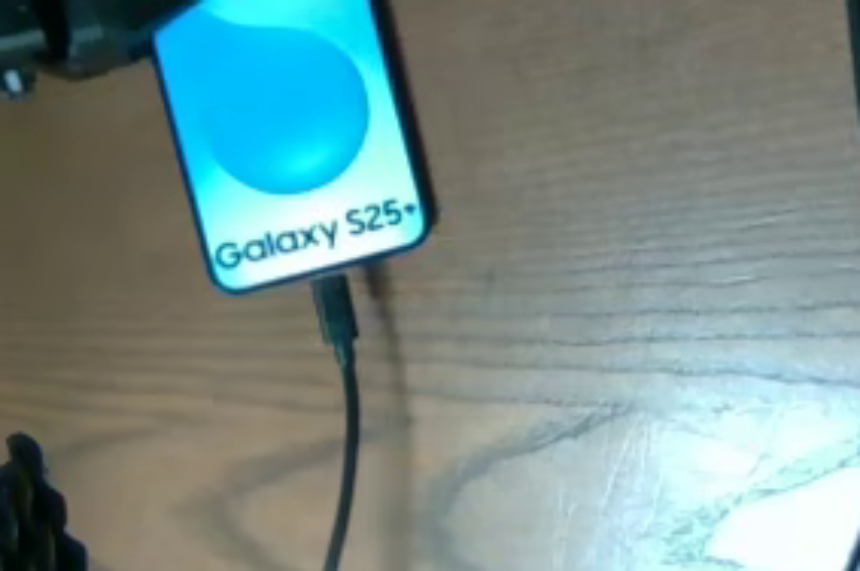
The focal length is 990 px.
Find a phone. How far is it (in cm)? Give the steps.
Pixel: (278, 68)
Edges: (160, 70), (387, 17)
Apparent span = √((387 − 160)² + (70 − 17)²) = 233 px
Physical span ≈ 8.1 cm
Depth = focal length × physical span / apparent span = 990 × 8.1 / 233 = 34.4 cm
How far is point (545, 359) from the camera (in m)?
0.325
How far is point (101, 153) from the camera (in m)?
0.398
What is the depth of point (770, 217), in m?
0.291
